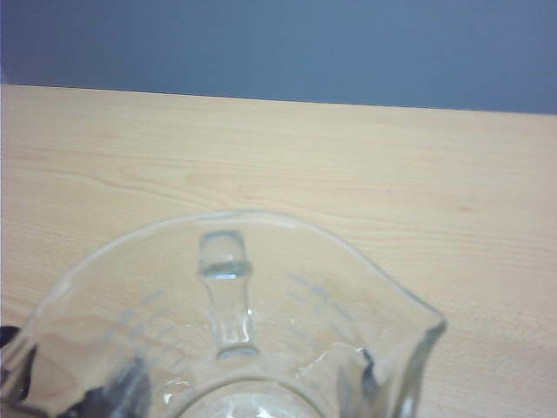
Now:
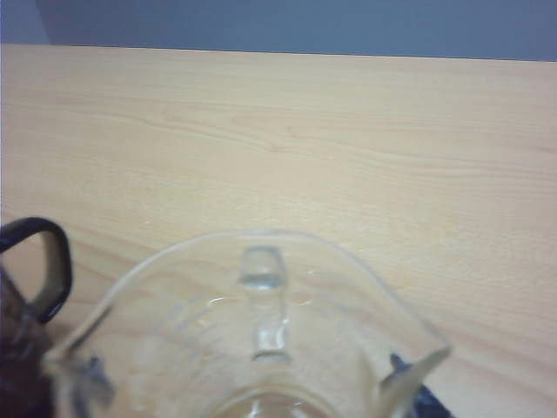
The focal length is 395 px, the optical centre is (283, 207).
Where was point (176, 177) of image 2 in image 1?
[134, 245]
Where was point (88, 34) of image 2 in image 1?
[43, 75]
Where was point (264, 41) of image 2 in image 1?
[218, 86]
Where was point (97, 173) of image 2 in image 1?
[57, 243]
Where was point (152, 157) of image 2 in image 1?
[111, 222]
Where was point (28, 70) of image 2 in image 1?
out of view
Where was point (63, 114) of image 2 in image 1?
[21, 173]
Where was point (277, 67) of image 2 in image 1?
[231, 115]
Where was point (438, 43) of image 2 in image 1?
[377, 93]
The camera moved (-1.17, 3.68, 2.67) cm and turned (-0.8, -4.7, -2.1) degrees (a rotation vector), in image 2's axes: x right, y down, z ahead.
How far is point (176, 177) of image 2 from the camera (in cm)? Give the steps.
Same point in image 1: (134, 245)
Lens distortion: small
Corrected for the turn = (134, 245) rotated by (0.8, 4.7, 2.1) degrees = (169, 234)
Shift in y = 234 - 177 = 57 px
Pixels from centre = 234 - 207 = 27 px
Depth = (focal length × move down - pixels from centre × move ahead) / shift = (395 × 3.68 - 27 × 2.67) / 57 = (1453.6 - 72.09) / 57 = 1381.51 / 57 = 24.2 cm
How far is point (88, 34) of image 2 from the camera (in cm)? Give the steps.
Same point in image 1: (43, 75)
Lens distortion: small
Corrected for the turn = (43, 75) rotated by (0.8, 4.7, 2.1) degrees = (89, 67)
Shift in y = 67 - 34 = 33 px
Pixels from centre = 67 - 207 = -140 px
Depth = (focal length × move down - pixels from centre × move ahead) / shift = (395 × 3.68 - (-140) × 2.67) / 33 = (1453.6 - (-373.8)) / 33 = 1827.4 / 33 = 55.4 cm
